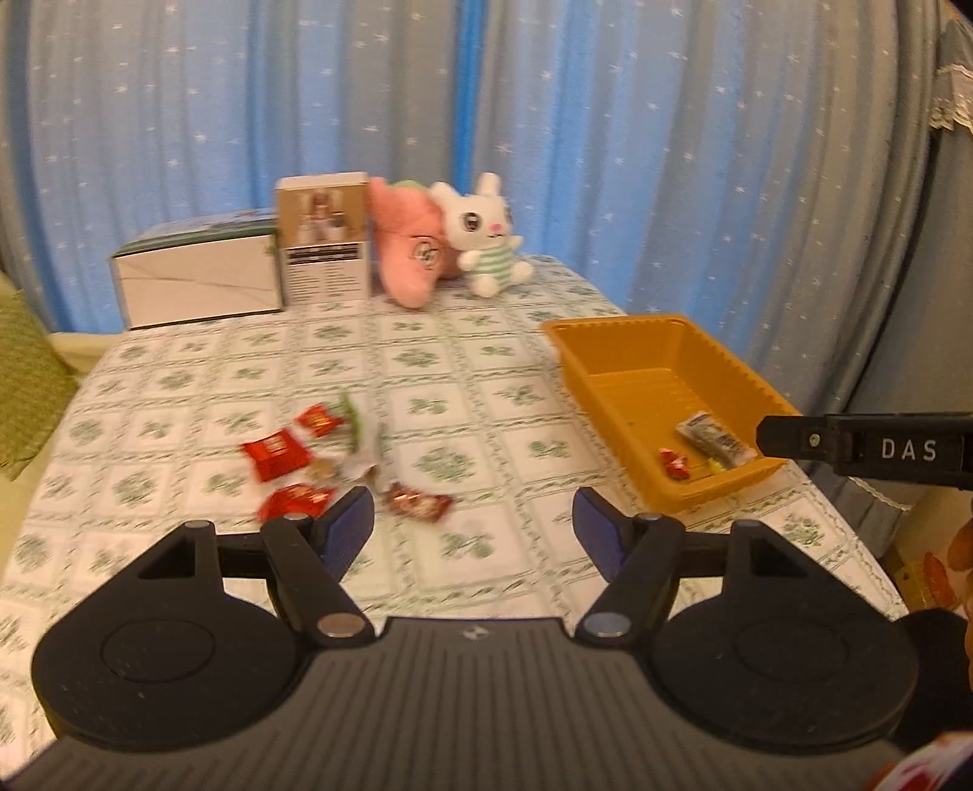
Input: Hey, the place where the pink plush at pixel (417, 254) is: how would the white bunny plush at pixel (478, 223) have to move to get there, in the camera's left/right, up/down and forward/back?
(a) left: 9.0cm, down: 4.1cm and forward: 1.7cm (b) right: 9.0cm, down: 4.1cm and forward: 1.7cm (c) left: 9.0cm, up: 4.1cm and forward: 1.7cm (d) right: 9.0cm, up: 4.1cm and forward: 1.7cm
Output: (a) left: 9.0cm, down: 4.1cm and forward: 1.7cm
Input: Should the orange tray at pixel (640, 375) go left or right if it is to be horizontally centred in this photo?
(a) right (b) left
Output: (b) left
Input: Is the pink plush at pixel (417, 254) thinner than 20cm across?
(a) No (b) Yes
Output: (b) Yes
